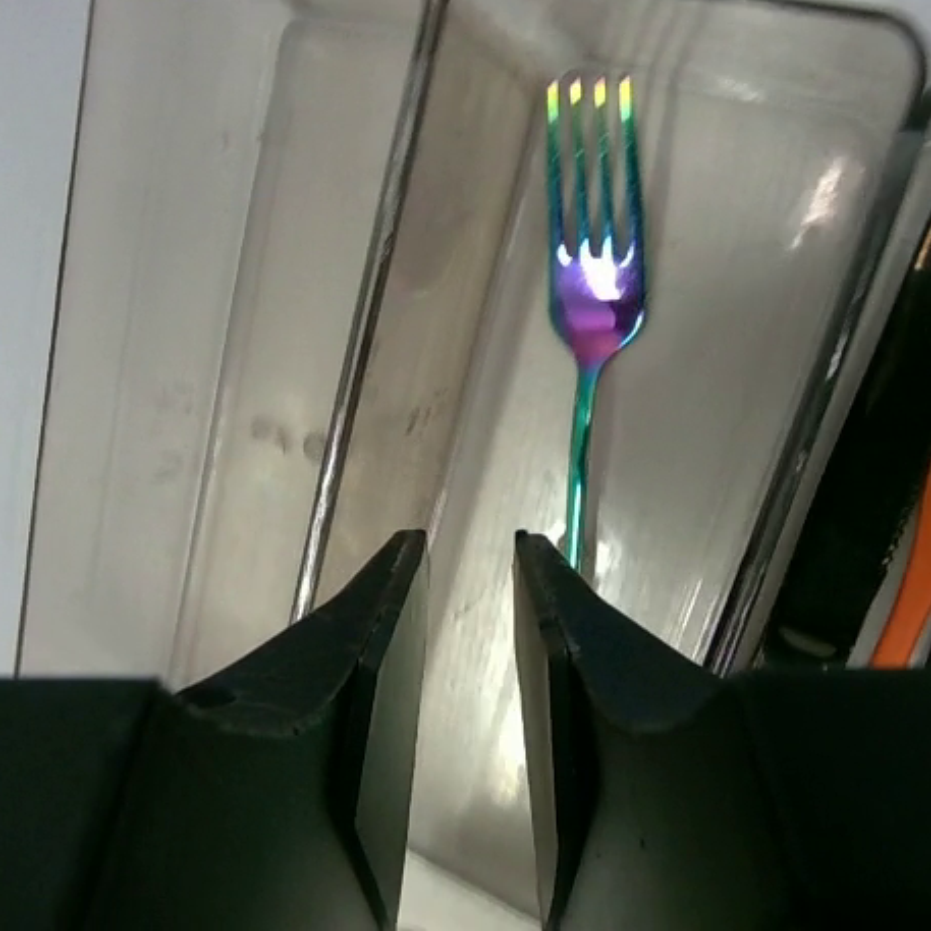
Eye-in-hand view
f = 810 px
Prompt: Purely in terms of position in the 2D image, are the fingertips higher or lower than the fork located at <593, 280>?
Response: Lower

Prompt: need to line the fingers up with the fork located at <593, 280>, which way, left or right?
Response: Right

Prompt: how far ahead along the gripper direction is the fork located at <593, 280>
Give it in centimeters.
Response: About 7.0 cm

